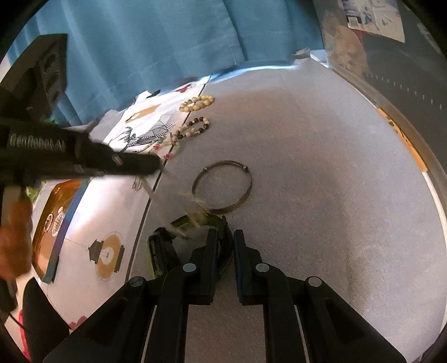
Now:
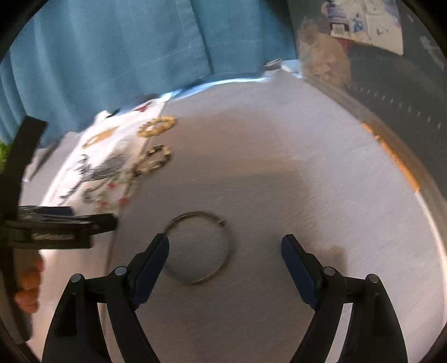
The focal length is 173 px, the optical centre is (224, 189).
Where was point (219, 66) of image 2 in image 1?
[252, 54]
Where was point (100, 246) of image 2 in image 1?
[142, 192]
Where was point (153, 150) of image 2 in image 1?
[194, 120]
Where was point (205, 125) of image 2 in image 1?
[240, 103]
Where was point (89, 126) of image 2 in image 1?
[130, 105]
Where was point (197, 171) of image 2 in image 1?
[231, 135]
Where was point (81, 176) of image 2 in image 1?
[127, 143]
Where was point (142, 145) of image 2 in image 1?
[183, 118]
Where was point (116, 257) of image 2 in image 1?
[156, 197]
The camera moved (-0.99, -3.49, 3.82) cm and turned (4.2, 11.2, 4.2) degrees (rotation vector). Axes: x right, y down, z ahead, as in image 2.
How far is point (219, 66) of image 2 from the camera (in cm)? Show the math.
In image 1: (252, 54)
Lens distortion: too large to triangulate
Estimated depth ≈ 35.4 cm
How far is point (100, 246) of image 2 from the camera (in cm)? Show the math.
In image 1: (142, 192)
Lens distortion: too large to triangulate
Estimated depth ≈ 14.3 cm
